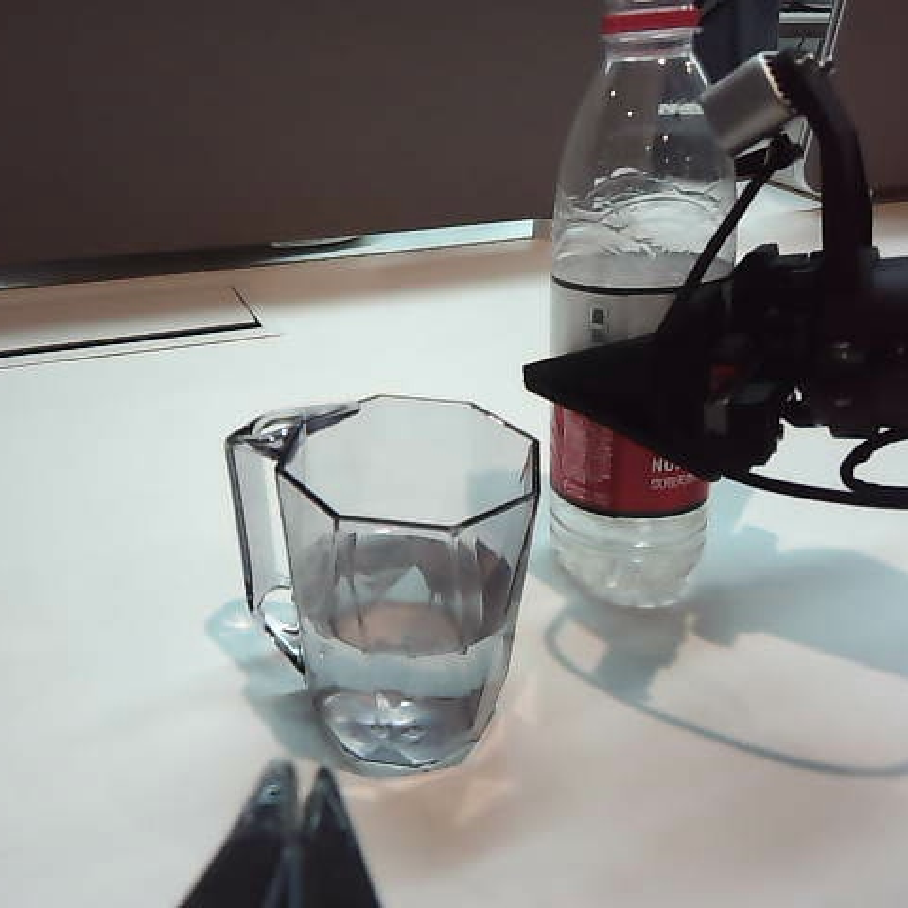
From the end effector fingertips to the mug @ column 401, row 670 it is 0.168 metres.
The bottle lies roughly 0.247 metres from the fingertips.
